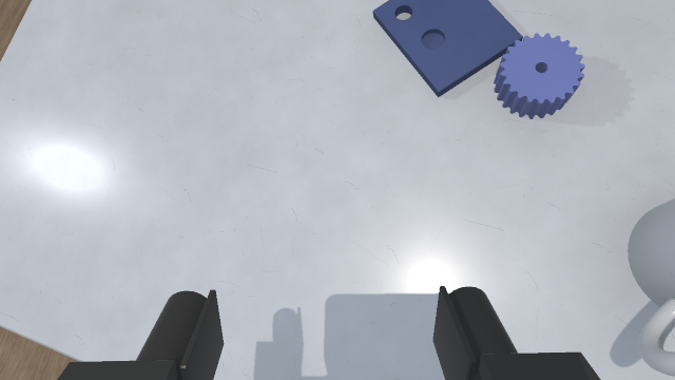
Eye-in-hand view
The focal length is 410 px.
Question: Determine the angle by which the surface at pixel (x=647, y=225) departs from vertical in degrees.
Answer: 2 deg

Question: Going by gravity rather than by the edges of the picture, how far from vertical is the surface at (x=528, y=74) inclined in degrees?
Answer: 90 deg

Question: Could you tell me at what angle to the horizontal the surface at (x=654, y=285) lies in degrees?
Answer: 88 deg

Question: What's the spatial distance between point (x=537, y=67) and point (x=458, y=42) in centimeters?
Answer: 6 centimeters

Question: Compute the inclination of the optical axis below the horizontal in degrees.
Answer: 72 deg

